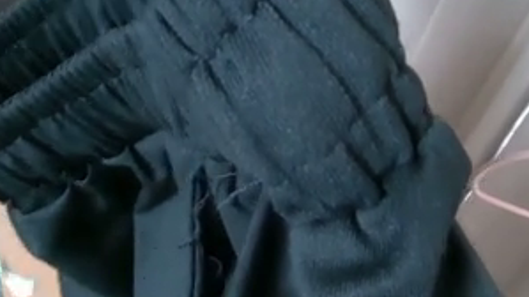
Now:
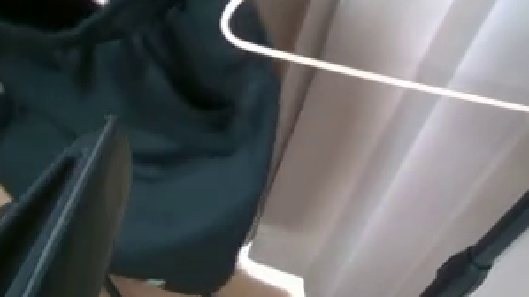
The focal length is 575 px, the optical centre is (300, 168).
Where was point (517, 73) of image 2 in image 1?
out of view
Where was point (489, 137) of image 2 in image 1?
out of view
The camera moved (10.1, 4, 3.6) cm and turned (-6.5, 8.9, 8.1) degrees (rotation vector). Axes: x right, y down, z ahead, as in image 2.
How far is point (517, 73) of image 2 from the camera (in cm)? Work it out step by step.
In image 1: out of view, so can't triangulate
Depth ≈ 69.4 cm
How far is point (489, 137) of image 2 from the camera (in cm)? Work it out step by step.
In image 1: out of view, so can't triangulate
Depth ≈ 76.5 cm
